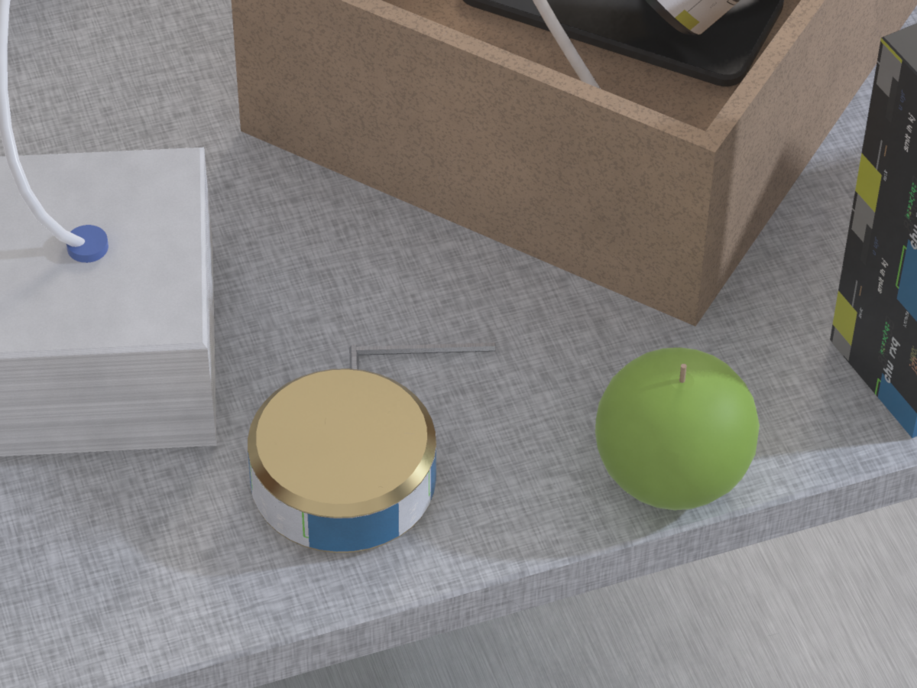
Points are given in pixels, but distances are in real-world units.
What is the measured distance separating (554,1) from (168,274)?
1.035ft

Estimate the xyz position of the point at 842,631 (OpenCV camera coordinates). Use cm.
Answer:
(31.2, 23.3, 227.1)

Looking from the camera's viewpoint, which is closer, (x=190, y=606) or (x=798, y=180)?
(x=190, y=606)

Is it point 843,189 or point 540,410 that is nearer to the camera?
point 540,410

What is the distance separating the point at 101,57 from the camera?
4.795 ft

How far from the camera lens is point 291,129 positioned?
4.608 feet

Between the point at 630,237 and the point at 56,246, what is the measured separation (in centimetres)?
26.9

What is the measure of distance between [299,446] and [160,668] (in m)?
0.117

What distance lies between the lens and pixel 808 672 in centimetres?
224.4

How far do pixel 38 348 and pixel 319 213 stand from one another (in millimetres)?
205

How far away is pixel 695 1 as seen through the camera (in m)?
1.383

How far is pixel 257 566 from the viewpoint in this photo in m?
1.252

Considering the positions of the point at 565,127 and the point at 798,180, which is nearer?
the point at 565,127

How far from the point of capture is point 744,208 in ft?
4.394

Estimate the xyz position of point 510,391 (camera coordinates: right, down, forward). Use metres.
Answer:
(0.025, 0.022, 1.319)

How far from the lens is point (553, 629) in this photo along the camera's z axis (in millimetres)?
2269

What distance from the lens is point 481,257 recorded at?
1373 millimetres

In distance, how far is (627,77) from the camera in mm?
1451

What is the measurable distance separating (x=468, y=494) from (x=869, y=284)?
0.207m

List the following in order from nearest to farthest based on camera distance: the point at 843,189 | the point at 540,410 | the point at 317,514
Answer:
the point at 317,514 → the point at 540,410 → the point at 843,189

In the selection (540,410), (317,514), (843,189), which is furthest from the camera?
(843,189)

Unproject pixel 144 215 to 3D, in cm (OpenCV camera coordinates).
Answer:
(-14.5, -5.9, 128.9)

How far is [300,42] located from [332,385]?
184mm
